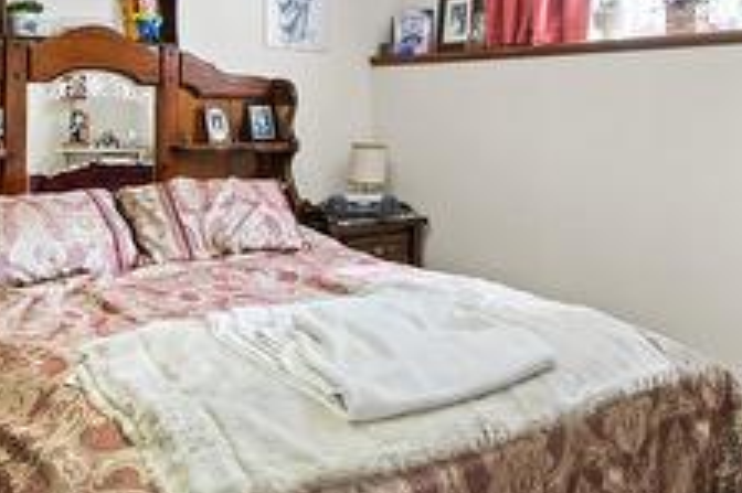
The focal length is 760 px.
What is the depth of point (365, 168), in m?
4.12
